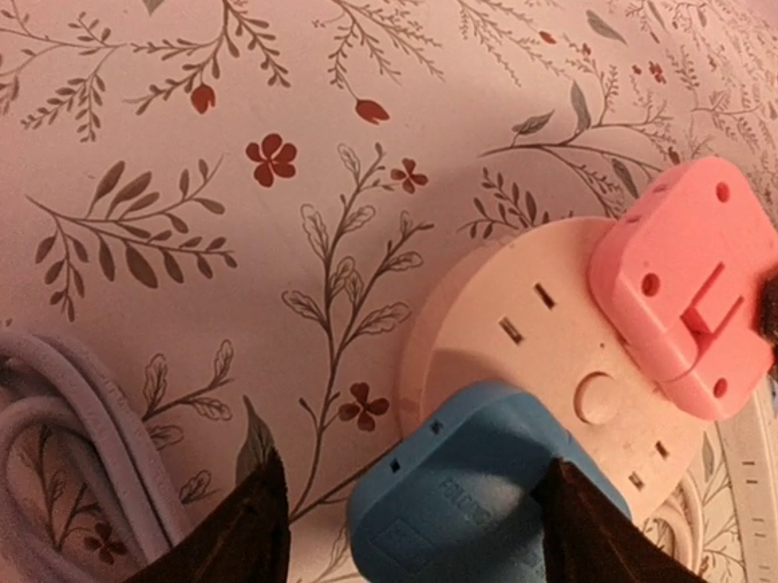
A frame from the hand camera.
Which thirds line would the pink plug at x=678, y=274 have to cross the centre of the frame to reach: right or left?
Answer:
left
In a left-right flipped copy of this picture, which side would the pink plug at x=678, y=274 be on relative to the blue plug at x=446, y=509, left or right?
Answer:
left
